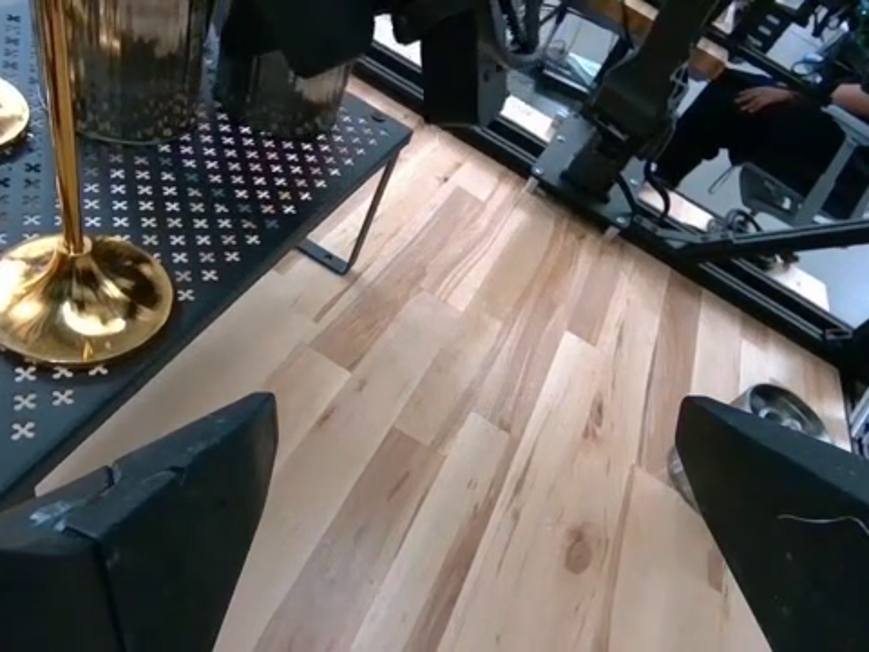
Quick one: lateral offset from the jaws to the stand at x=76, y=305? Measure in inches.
Something like 5.4 inches to the left.
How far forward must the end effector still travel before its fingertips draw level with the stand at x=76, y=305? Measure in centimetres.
Roughly 10.5 centimetres.
